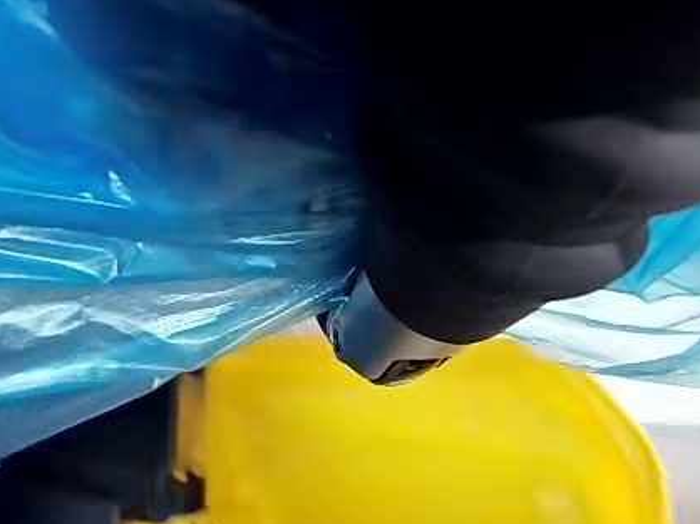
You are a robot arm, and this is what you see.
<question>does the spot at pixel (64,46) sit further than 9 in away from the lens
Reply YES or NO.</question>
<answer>NO</answer>
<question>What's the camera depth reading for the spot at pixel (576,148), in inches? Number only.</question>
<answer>2.7</answer>
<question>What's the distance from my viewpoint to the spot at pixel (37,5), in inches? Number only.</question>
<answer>3.6</answer>
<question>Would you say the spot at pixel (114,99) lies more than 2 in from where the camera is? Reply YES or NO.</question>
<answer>YES</answer>
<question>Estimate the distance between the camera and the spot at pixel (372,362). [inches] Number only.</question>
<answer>4.1</answer>
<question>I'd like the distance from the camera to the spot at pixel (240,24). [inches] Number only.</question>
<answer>3.3</answer>
